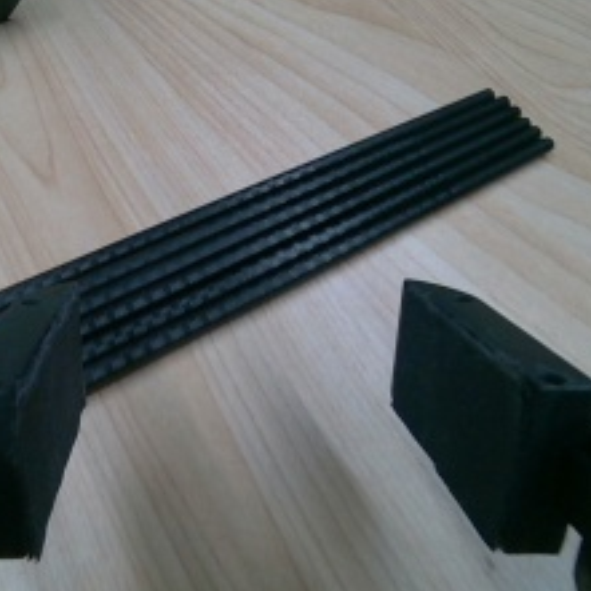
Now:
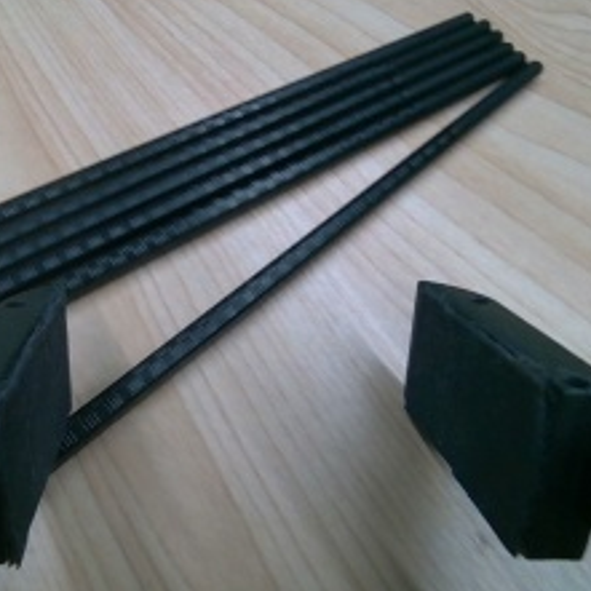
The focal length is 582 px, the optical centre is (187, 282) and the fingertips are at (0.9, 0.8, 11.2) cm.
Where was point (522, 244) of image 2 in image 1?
[533, 303]
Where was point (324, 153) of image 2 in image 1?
[357, 218]
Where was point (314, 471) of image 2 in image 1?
[344, 500]
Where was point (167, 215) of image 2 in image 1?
[219, 272]
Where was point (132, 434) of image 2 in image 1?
[188, 460]
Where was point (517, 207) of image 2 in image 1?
[528, 267]
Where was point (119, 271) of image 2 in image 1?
[180, 323]
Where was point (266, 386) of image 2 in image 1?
[303, 424]
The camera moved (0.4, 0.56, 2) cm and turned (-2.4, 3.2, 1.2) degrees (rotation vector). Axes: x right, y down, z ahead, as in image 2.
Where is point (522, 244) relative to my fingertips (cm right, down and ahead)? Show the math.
Match in image 1: (533, 303)
Lens distortion: small
Without the rotation = (533, 303) rotated by (2.4, -3.2, -1.2) degrees = (490, 272)
Shift in x = 490 - 522 = -32 px
Pixels from centre = 490 - 187 = 303 px
Depth = (focal length × move right - pixels from centre × move ahead) / shift = (582 × 0.4 - 303 × 2) / (-32) = (232.8 - 606) / (-32) = -373.2 / (-32) = 11.7 cm
Right of the camera = (x - centre x) × depth / focal length = (522 - 187) × 11.7 / 582 = 6.7 cm
Down from the camera = (y - centre y) × depth / focal length = (244 - 282) × 11.7 / 582 = -0.8 cm
From the fingertips = (right, down, depth) - fingertips = (6.7, -0.8, 11.7) - (0.9, 0.8, 11.2) = (5.8, -1.6, 0.5) cm
Between the fingers? no
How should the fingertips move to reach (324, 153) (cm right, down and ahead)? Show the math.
Match in image 1: (357, 218)
Lens distortion: small
Without the rotation = (357, 218) rotated by (2.4, -3.2, -1.2) degrees = (321, 191)
Shift in y = 191 - 153 = 38 px
Pixels from centre = 191 - 282 = -91 px
Depth = (focal length × move down - pixels from centre × move ahead) / shift = (582 × 0.56 - (-91) × 2) / 38 = (325.92 - (-182)) / 38 = 507.92 / 38 = 13.4 cm
Right of the camera = (x - centre x) × depth / focal length = (324 - 187) × 13.4 / 582 = 3.2 cm
Down from the camera = (y - centre y) × depth / focal length = (153 - 282) × 13.4 / 582 = -3.0 cm
From the fingertips = (right, down, depth) - fingertips = (3.2, -3.0, 13.4) - (0.9, 0.8, 11.2) = (2.3, -3.8, 2.2) cm
Between the fingers? no
